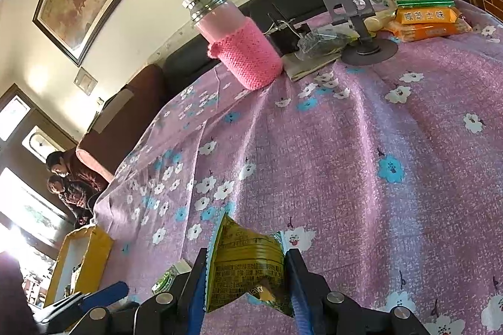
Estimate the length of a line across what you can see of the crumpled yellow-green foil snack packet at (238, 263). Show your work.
True span ≈ 3.6 cm
Edges: (206, 262), (284, 265)
Apparent span = √((284 − 206)² + (265 − 262)²) = 78 px
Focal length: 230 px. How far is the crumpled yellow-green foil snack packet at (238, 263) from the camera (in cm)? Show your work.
Distance = focal length × true span / apparent span = 230 × 3.6 / 78 = 10.6 cm
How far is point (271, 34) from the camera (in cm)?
31.5
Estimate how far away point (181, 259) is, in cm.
21.8
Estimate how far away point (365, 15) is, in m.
0.181
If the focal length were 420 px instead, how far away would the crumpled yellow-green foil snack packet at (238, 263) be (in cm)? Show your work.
Distance = focal length × true span / apparent span = 420 × 3.6 / 78 = 19.4 cm
